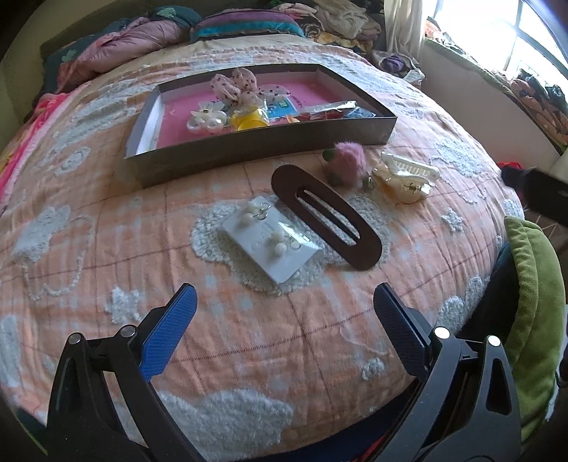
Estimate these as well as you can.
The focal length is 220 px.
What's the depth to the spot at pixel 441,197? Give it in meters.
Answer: 0.207 meters
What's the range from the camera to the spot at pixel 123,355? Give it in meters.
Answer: 0.050 meters
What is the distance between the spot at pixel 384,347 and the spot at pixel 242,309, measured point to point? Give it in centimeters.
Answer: 10.7 centimeters
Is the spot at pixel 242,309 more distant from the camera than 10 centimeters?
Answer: Yes
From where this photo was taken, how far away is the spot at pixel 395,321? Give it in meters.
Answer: 0.081 meters
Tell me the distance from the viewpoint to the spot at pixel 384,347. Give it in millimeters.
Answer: 130 millimeters
